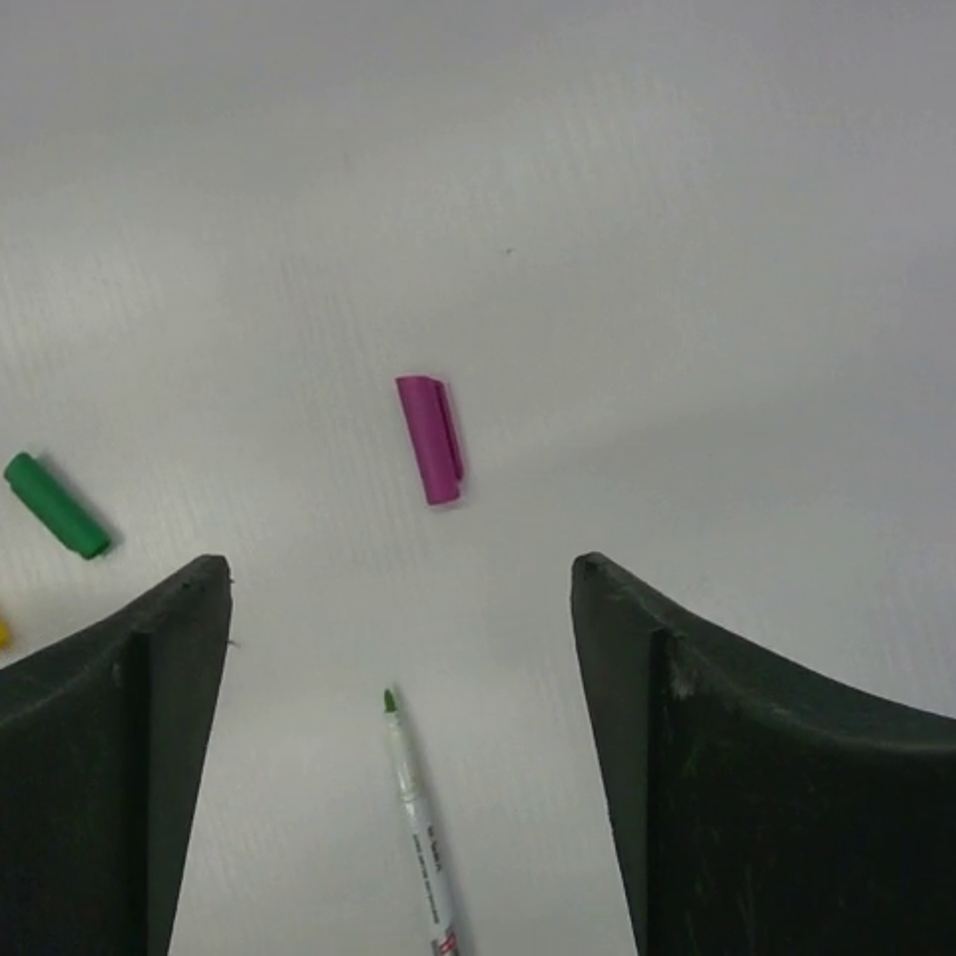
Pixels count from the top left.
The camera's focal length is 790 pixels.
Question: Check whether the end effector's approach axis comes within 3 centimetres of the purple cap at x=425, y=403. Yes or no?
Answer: no

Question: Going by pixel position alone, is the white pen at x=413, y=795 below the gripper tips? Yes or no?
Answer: yes

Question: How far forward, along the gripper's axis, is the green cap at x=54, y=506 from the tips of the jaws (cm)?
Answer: 7.7 centimetres

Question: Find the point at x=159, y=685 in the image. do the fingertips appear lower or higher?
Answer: higher

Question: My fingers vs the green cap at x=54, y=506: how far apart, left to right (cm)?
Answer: 11.6 centimetres to the left

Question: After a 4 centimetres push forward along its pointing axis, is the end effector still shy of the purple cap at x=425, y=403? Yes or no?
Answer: yes

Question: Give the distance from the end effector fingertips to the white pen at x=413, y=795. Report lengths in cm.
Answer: 13.7 centimetres

